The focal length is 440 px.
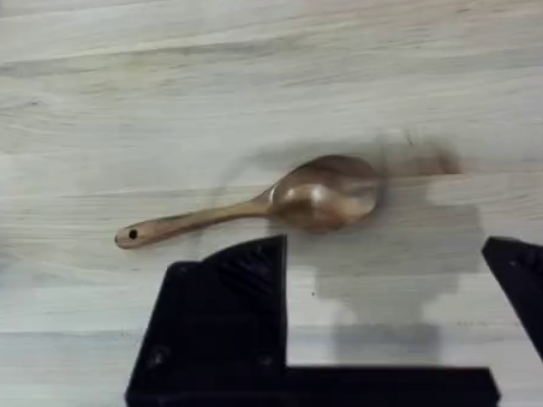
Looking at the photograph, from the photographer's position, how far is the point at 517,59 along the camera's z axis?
0.386m

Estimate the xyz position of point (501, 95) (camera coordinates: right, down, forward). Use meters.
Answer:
(0.208, -0.098, 0.389)

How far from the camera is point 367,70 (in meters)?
0.407

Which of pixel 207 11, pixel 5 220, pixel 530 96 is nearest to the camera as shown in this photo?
pixel 530 96

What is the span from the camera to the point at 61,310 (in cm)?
45.9

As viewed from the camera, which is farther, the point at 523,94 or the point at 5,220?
the point at 5,220

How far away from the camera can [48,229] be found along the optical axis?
45.9 cm

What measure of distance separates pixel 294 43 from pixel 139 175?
199mm

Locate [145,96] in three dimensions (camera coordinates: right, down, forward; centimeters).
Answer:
(-12.4, -10.5, 44.0)

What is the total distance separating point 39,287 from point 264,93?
307 mm

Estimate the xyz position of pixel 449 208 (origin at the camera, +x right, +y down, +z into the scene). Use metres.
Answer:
(0.165, 0.004, 0.398)

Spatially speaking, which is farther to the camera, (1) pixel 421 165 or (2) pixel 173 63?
(2) pixel 173 63

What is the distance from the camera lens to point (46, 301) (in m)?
0.461

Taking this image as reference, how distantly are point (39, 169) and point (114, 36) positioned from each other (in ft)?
0.512

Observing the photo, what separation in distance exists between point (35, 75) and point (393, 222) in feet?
1.271

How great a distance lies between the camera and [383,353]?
1.344 ft

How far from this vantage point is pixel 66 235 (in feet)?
1.497

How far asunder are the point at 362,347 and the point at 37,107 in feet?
1.325

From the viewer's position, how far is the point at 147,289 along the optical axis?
0.444 metres

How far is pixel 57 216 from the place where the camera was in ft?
1.501

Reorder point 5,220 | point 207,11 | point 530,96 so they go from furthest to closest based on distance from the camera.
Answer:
point 5,220, point 207,11, point 530,96

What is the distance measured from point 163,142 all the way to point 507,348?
0.380 meters

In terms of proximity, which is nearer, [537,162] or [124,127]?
[537,162]
